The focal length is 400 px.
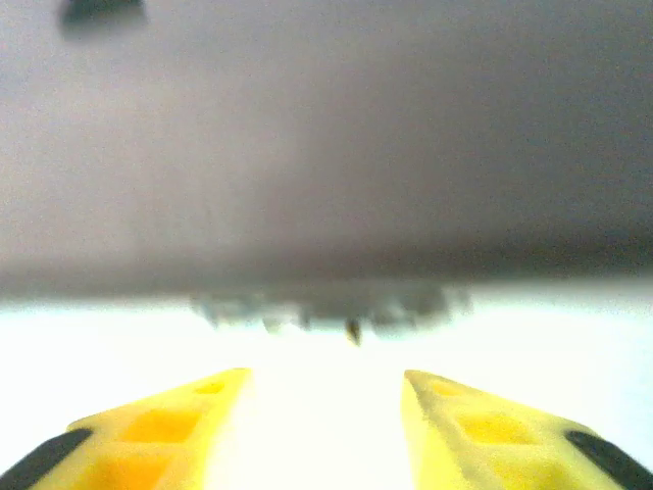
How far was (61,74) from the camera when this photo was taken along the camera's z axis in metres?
0.134

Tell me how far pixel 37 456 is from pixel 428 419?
6.2 cm

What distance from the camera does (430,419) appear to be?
7.1cm

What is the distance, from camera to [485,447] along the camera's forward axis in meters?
0.060

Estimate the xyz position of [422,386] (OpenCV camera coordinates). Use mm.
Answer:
(20, 29, 81)

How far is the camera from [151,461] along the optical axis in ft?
0.193

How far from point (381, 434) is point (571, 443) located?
0.185 feet

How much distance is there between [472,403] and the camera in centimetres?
7.4

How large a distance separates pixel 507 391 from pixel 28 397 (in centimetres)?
16.1

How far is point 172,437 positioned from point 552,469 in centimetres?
6.3

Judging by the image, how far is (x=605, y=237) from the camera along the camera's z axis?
0.306 feet

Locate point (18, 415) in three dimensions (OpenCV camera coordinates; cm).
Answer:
(-10.9, 6.1, 14.2)

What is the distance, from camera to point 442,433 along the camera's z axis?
64 millimetres

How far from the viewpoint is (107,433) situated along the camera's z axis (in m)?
0.063
